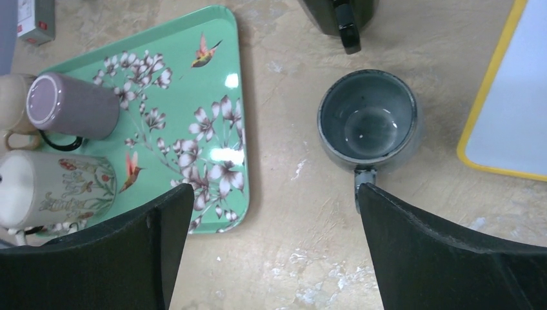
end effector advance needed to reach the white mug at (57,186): 116 mm
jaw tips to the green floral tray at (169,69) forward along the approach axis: 287 mm
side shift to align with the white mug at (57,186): Left 287 mm
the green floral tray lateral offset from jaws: Left 162 mm
